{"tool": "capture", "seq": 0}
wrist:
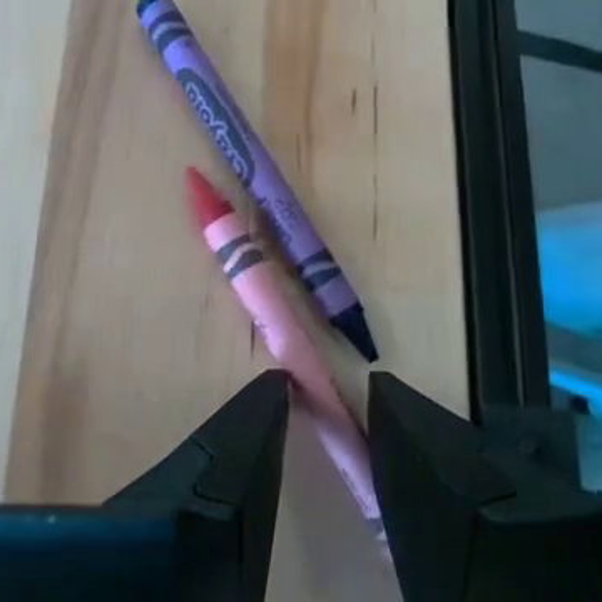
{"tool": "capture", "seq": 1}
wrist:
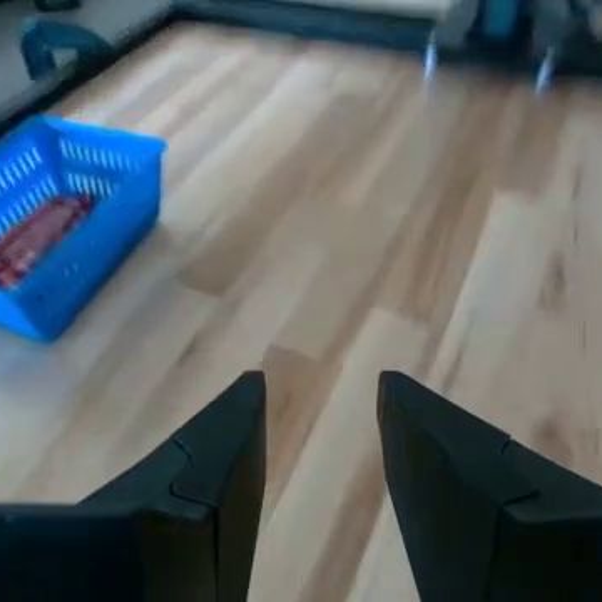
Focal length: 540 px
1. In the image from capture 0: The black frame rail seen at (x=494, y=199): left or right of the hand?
right
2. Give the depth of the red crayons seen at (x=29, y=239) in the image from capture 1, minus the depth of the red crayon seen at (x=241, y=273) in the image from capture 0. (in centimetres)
25.8
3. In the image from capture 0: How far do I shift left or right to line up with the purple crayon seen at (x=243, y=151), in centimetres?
left: 1.8
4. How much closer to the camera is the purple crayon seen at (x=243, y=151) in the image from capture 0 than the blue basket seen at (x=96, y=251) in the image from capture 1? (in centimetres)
21.3
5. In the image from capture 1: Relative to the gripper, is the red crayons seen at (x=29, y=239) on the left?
Yes
